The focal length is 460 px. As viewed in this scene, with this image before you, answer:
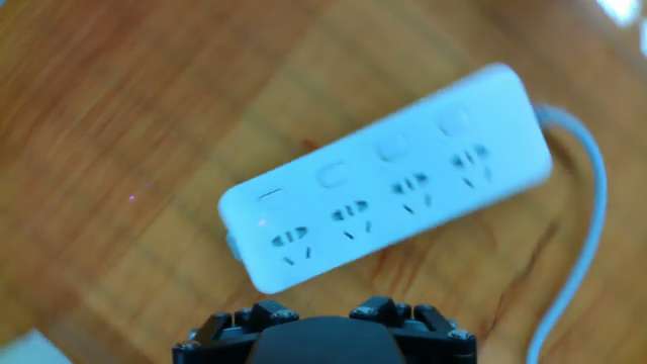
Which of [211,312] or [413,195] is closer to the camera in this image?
[413,195]

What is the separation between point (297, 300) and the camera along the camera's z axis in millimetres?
325

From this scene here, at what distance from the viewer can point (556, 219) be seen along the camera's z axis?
0.329 meters

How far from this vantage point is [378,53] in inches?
12.33

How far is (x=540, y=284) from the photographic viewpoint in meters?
0.333

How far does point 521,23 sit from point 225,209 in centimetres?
23.6

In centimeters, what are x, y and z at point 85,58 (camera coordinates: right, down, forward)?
(-16.1, -8.7, 30.4)

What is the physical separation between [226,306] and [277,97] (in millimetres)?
150

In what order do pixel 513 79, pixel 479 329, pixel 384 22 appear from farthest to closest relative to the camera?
pixel 479 329
pixel 384 22
pixel 513 79

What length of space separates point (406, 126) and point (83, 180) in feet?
0.720

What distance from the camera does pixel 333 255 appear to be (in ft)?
0.966

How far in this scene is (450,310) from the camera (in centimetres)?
33.1

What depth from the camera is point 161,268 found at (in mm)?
318

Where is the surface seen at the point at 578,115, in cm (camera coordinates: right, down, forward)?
(17.7, -5.1, 32.3)

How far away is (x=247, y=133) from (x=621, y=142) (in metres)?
0.265

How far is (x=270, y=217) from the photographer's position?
290 mm

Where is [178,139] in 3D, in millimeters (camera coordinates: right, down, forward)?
(-102, -34, 312)

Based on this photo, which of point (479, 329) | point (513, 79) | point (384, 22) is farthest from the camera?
point (479, 329)

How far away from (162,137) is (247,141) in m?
0.057

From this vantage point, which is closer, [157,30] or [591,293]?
[157,30]

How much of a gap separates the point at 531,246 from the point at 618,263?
0.067 metres

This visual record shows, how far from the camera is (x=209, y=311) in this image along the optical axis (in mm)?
322

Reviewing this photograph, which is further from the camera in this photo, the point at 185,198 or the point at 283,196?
the point at 185,198
